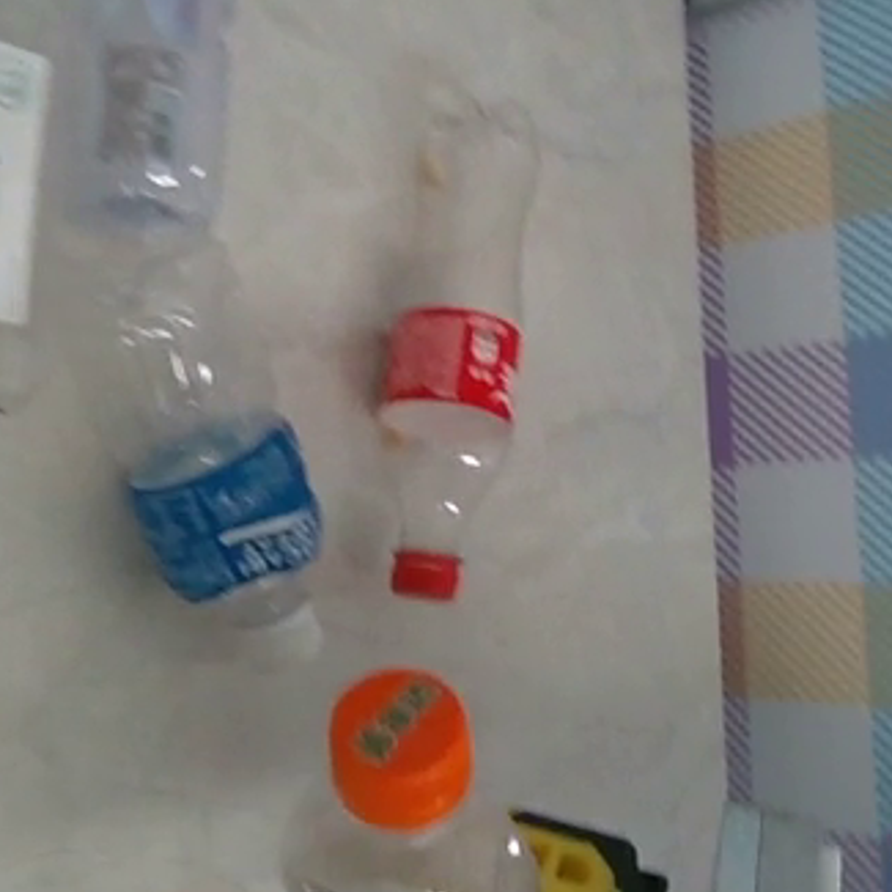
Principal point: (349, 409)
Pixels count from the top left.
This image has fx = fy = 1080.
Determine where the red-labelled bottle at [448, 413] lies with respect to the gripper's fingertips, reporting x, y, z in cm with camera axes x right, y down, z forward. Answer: 4.3, -3.4, 38.2
